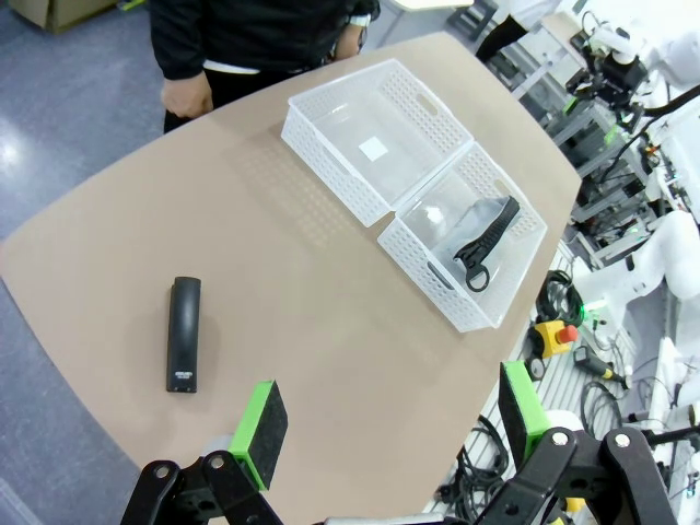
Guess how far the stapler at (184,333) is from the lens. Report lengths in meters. Its depth is about 0.360 m.
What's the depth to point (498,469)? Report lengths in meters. The depth is 0.678 m.
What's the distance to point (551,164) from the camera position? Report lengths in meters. 0.956 m or so.
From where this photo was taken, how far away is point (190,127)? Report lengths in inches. About 19.9 in.
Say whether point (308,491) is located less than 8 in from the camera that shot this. no
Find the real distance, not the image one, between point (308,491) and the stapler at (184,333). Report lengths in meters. My estimate is 0.225 m.
